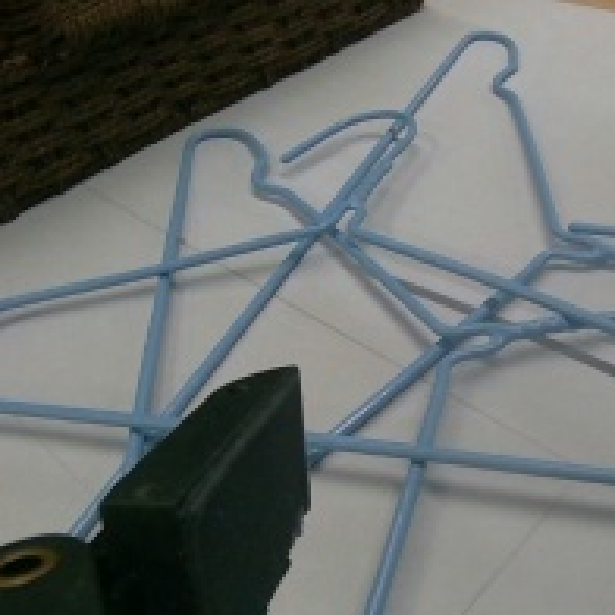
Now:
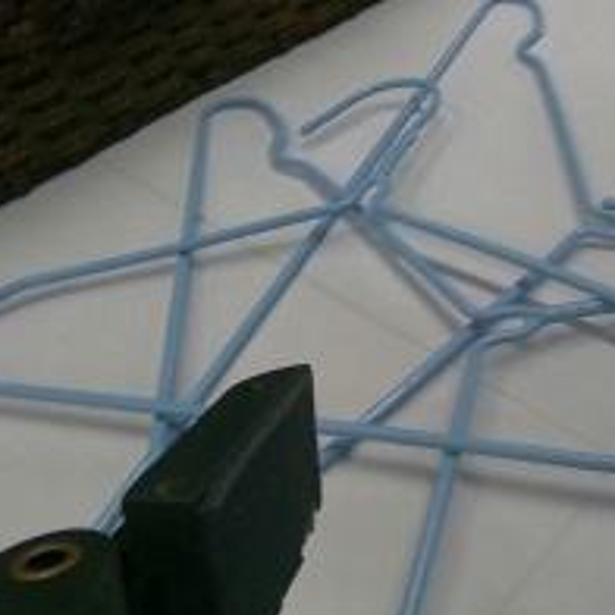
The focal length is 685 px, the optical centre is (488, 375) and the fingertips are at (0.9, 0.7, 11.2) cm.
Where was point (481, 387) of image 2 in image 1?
[449, 401]
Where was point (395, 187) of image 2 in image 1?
[371, 212]
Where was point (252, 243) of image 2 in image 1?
[231, 265]
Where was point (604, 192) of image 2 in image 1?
[571, 217]
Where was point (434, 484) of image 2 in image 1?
[400, 493]
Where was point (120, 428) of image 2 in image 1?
[96, 442]
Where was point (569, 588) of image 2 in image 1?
[530, 592]
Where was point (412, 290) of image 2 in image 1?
[385, 309]
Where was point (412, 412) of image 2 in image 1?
[382, 424]
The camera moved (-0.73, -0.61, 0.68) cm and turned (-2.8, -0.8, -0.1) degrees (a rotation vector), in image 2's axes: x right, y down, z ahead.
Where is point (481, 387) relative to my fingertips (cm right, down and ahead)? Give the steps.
Match in image 1: (449, 401)
Lens distortion: small
With the camera's turn undone = (449, 401) rotated by (2.8, 0.8, 0.1) degrees = (459, 367)
Parallax in x = 459 - 481 = -22 px
Pixels from centre = 459 - 488 = -29 px
Depth = (focal length * move right - pixels from centre * move ahead) / parallax = (685 * (-0.73) - (-29) * 0.68) / (-22) = (-500.05 - (-19.72)) / (-22) = -480.33 / (-22) = 21.8 cm
Right of the camera = (x - centre x) * depth / focal length = (481 - 488) * 21.8 / 685 = -0.2 cm
Down from the camera = (y - centre y) * depth / focal length = (387 - 375) * 21.8 / 685 = 0.4 cm
From the fingertips = (right, down, depth) - fingertips = (-0.2, 0.4, 21.8) - (0.9, 0.7, 11.2) = (-1.1, -0.3, 10.6) cm
Between the fingers? no
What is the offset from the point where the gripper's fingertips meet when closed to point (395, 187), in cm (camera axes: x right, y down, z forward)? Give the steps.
Match in image 1: (371, 212)
Lens distortion: small
With the camera's turn undone = (371, 212) rotated by (2.8, 0.8, 0.1) degrees = (380, 176)
Parallax in x = 380 - 395 = -15 px
Pixels from centre = 380 - 488 = -108 px
Depth = (focal length * move right - pixels from centre * move ahead) / parallax = (685 * (-0.73) - (-108) * 0.68) / (-15) = (-500.05 - (-73.44)) / (-15) = -426.61 / (-15) = 28.4 cm
Right of the camera = (x - centre x) * depth / focal length = (395 - 488) * 28.4 / 685 = -3.9 cm
Down from the camera = (y - centre y) * depth / focal length = (187 - 375) * 28.4 / 685 = -7.8 cm
From the fingertips = (right, down, depth) - fingertips = (-3.9, -7.8, 28.4) - (0.9, 0.7, 11.2) = (-4.8, -8.5, 17.2) cm
Between the fingers? no
